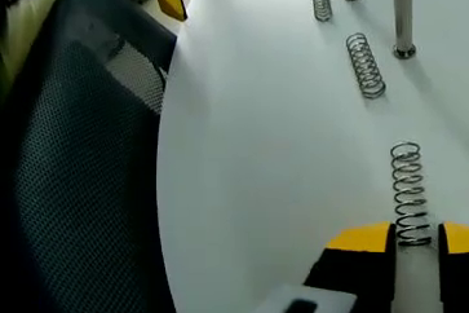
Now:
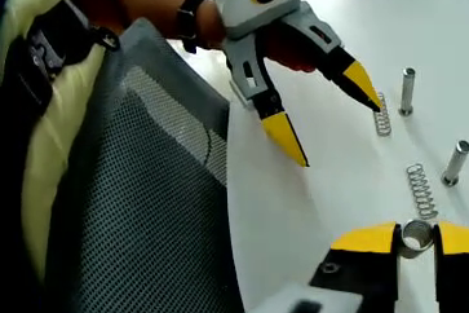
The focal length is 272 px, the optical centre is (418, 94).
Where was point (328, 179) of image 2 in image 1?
[258, 73]
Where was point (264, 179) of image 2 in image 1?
[195, 90]
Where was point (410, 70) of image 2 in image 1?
out of view
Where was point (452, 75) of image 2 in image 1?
out of view
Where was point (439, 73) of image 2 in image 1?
out of view
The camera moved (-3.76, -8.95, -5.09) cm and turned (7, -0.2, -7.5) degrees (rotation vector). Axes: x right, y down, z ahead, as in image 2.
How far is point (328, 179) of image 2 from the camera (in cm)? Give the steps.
In image 1: (258, 73)
Lens distortion: too large to triangulate
Estimated depth ≈ 23.9 cm
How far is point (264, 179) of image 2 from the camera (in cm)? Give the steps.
In image 1: (195, 90)
Lens distortion: too large to triangulate
Estimated depth ≈ 22.7 cm
